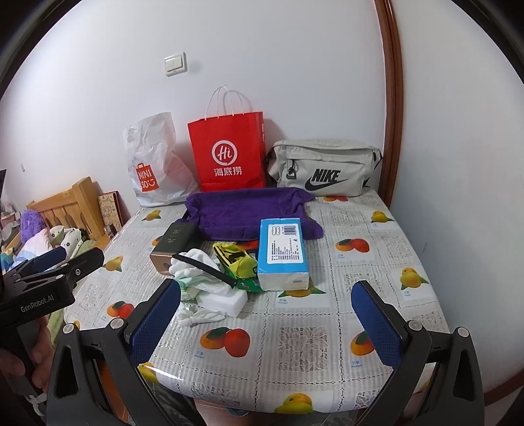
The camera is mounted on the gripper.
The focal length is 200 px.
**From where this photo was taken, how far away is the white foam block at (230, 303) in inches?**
I'd say 12.1 inches.

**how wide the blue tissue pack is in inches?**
Roughly 3.4 inches.

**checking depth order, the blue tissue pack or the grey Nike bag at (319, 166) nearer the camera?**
That would be the blue tissue pack.

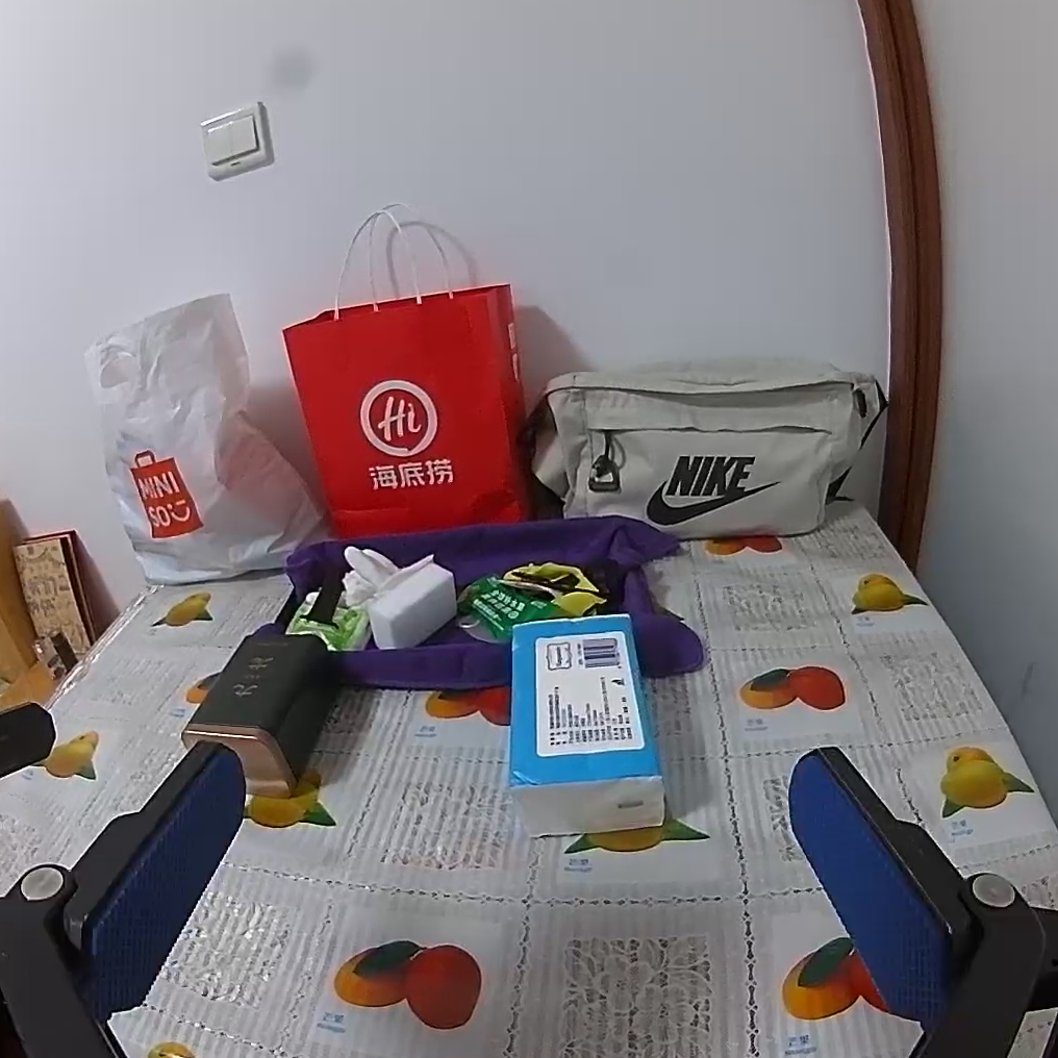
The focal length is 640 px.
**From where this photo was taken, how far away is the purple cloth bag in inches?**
I'd say 19.9 inches.

